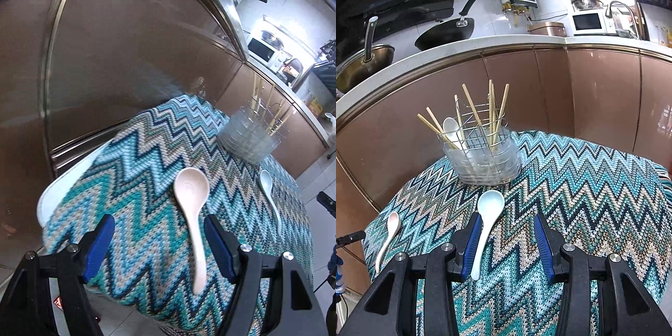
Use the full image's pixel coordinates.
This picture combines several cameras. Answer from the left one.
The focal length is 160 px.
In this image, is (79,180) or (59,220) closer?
(59,220)

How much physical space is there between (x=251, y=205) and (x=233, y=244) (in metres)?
0.22

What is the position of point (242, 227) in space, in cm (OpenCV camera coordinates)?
(11.6, 8.9, 21.3)

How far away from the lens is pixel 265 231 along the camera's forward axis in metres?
0.23

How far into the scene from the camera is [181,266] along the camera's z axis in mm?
140

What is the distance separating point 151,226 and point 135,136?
0.13 m

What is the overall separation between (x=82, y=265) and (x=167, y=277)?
10.0 centimetres

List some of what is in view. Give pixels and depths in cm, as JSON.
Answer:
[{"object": "utensil holder", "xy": [250, 137], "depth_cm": 30.5}, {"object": "zigzag cloth", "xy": [136, 201], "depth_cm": 16.5}, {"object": "pink spoon", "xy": [192, 207], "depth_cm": 18.4}]

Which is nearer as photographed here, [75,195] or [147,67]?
[75,195]

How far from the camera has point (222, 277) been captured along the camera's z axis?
147mm

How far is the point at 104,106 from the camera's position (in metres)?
0.23

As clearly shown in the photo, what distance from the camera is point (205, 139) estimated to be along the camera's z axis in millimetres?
331

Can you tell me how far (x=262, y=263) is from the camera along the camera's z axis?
63mm

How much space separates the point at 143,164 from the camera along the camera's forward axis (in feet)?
0.67

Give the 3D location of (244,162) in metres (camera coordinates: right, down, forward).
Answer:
(0.185, -0.014, 0.354)

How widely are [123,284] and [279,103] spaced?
4.106 feet

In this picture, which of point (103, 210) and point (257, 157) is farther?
point (257, 157)

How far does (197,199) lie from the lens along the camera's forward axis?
192 millimetres
